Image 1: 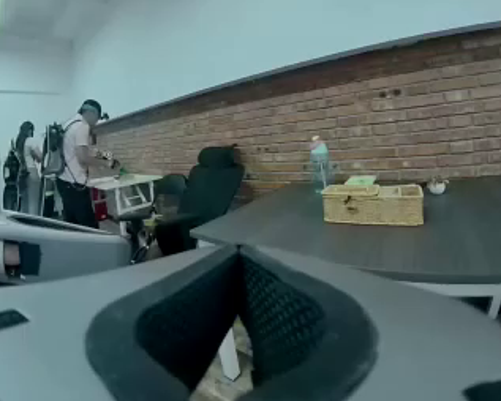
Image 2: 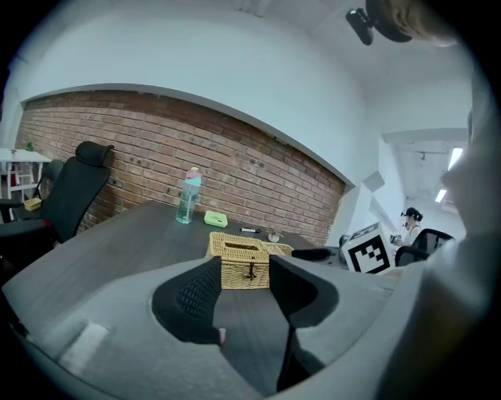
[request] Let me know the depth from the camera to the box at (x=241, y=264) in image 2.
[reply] 25.3 centimetres
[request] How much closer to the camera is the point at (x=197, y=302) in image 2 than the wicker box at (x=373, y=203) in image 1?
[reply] 63.3 centimetres
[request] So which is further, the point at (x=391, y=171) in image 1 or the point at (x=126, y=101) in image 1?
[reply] the point at (x=126, y=101) in image 1
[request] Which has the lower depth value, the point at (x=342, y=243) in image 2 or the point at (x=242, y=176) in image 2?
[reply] the point at (x=342, y=243) in image 2
